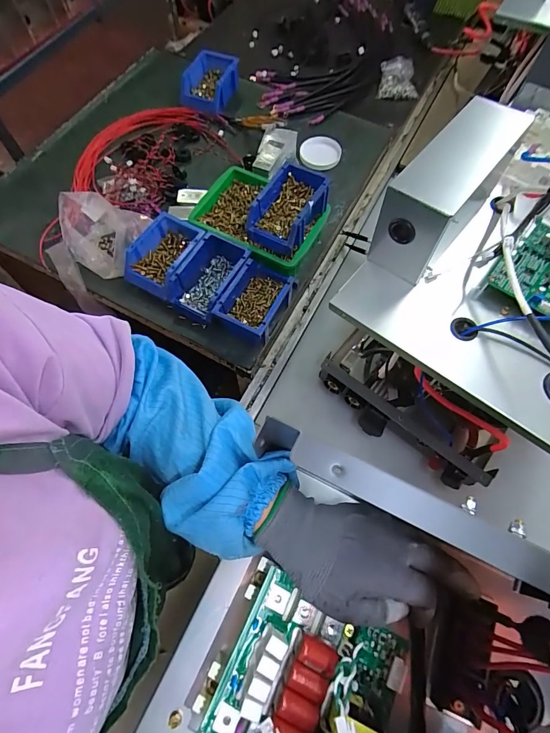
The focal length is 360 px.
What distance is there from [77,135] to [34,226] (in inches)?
12.98

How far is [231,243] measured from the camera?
2.382ft

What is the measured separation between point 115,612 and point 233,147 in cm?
104.3

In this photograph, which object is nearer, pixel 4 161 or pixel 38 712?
pixel 38 712

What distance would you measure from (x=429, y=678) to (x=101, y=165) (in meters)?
1.043

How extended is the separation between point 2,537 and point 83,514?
0.149 ft

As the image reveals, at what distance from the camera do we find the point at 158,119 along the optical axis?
3.082ft

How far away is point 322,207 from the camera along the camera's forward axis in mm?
715

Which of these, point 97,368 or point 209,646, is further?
point 209,646

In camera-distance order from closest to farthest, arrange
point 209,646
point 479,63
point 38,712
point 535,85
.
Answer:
point 38,712, point 209,646, point 535,85, point 479,63

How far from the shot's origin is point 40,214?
0.810 meters

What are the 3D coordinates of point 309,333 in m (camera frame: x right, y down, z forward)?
(0.073, -0.068, 0.759)

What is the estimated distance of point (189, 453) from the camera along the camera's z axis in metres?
0.294

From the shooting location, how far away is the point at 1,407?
0.180 meters

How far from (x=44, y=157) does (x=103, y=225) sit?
0.344m

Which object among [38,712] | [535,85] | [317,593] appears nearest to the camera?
[38,712]

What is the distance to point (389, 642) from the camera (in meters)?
0.276

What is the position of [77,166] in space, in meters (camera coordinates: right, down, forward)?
(-0.474, -0.480, 0.870)

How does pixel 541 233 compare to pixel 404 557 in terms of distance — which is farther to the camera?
pixel 541 233

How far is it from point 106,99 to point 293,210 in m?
0.708

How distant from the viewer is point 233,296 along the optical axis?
2.291 feet

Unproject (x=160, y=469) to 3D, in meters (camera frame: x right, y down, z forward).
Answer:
(-0.096, 0.086, 0.302)

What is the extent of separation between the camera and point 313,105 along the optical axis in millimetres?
978
